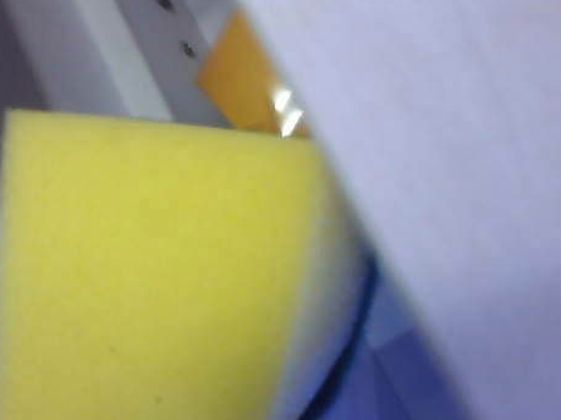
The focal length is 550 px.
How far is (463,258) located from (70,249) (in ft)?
0.218

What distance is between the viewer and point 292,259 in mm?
84

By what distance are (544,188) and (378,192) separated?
0.019m

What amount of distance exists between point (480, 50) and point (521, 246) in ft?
0.077

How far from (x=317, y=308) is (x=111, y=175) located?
0.041 m

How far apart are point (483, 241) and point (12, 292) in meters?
0.082

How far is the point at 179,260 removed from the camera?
90 mm

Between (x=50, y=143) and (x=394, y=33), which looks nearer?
(x=394, y=33)

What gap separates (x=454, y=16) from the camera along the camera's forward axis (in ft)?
0.225

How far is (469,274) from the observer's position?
0.066 m

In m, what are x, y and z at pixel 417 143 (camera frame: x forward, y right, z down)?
(0.070, 0.017, -0.008)

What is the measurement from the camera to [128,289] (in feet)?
0.306

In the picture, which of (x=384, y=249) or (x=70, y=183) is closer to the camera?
(x=384, y=249)

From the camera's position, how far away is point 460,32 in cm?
6.8

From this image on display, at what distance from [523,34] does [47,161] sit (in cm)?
7.8

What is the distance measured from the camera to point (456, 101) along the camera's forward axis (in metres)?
0.068

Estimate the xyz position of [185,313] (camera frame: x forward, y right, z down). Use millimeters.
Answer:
(90, -16, 17)

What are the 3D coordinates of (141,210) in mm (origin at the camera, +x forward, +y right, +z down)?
(93, -23, 0)

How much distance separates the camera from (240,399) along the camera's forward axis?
0.284 feet

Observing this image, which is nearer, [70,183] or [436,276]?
[436,276]

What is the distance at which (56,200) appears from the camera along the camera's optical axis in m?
0.099
